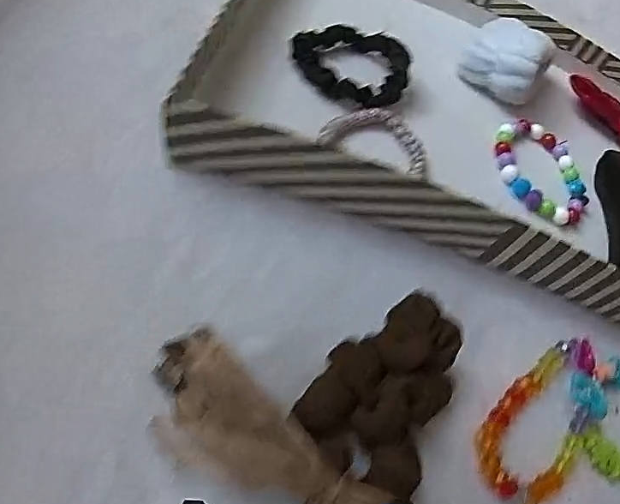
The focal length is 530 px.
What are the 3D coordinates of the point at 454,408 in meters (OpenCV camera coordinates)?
(0.057, 0.059, 0.194)

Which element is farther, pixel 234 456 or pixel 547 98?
pixel 547 98

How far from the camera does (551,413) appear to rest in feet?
0.669

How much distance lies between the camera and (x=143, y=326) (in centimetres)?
18.3

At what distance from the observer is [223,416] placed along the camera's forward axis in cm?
14.8

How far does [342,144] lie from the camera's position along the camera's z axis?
250mm

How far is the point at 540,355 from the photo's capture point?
0.716ft

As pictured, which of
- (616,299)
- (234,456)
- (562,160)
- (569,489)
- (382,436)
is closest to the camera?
(234,456)

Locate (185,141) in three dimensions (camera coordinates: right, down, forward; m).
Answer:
(-0.050, -0.047, 0.210)

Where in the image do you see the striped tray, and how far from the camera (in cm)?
[368,189], 21.2 cm

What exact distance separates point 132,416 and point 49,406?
30 millimetres

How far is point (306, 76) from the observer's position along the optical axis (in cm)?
26.6

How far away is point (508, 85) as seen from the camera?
288mm

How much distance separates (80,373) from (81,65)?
0.167 m

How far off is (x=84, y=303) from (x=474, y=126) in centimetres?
22.4

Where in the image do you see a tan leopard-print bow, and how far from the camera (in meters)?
(231, 429), 0.147 meters

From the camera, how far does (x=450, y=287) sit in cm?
22.4

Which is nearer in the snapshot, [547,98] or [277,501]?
[277,501]

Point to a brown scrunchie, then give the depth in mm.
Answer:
[384,394], 168 mm

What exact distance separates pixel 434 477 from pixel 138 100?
8.36 inches
